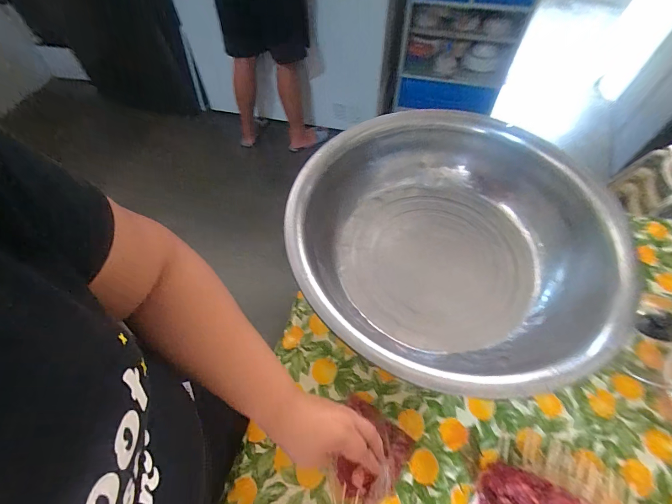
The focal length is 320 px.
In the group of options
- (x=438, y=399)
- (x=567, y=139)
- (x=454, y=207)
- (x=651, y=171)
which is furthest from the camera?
(x=567, y=139)

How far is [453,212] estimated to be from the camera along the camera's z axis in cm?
76.9

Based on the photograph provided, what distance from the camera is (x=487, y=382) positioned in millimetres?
453

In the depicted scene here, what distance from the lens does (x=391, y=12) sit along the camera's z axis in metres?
1.583

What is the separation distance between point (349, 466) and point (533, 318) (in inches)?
17.18

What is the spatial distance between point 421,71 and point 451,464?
77.12 inches

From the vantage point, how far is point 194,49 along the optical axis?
178.2cm

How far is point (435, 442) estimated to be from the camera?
0.536 meters

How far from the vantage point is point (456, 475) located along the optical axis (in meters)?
0.504

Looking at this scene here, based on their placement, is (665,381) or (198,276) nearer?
(198,276)

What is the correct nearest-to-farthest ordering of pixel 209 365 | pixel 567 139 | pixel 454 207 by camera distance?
1. pixel 209 365
2. pixel 454 207
3. pixel 567 139

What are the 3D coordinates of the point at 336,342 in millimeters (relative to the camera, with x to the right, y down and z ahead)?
(1, 174, 615)

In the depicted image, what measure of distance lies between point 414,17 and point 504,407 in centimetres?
179.0

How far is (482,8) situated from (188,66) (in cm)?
158.0

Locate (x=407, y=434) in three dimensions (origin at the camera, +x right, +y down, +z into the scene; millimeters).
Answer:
(117, 300, 526)

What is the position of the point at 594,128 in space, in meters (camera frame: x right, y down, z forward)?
(1.630, -0.777, 2.020)

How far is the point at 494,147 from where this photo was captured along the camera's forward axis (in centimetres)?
68.6

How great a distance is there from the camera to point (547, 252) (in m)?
0.583

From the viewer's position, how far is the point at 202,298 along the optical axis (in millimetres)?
365

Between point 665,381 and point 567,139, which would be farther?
point 567,139

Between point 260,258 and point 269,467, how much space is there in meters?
1.119

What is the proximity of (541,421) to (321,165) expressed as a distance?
2.020ft

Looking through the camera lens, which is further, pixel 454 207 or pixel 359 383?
pixel 454 207
